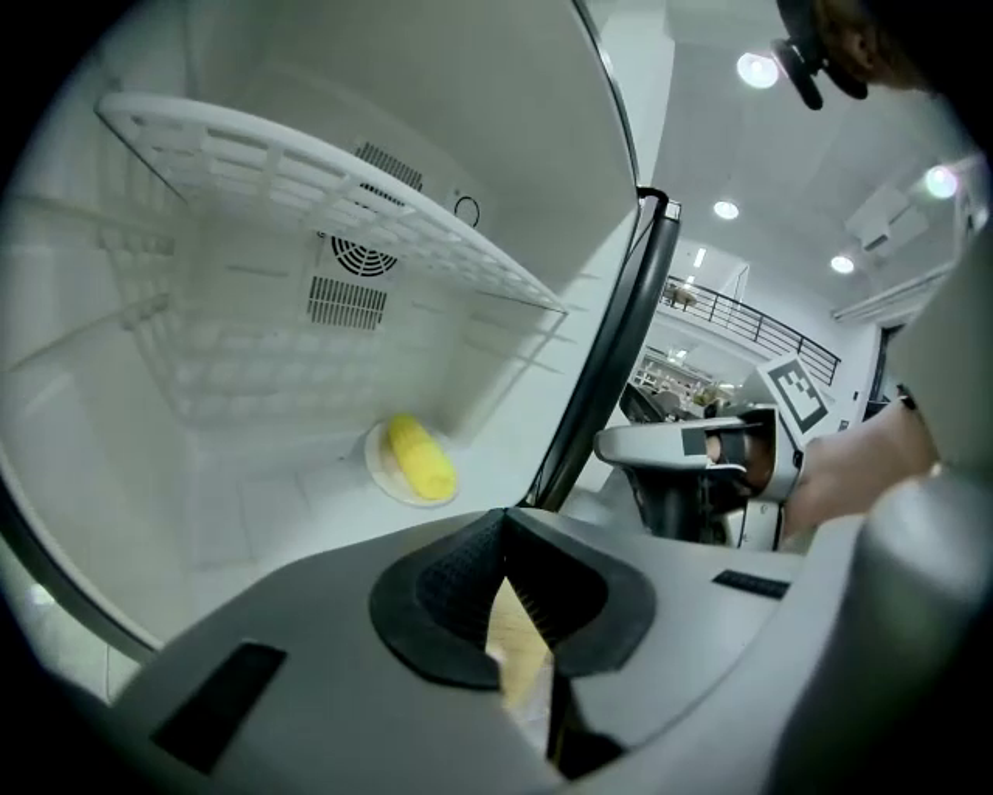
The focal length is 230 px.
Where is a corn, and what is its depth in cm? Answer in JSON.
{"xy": [422, 460], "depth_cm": 25.0}
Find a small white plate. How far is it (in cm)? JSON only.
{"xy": [380, 461], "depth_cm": 28.0}
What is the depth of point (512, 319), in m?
0.312
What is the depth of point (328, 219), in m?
0.124
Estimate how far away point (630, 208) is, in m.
0.215
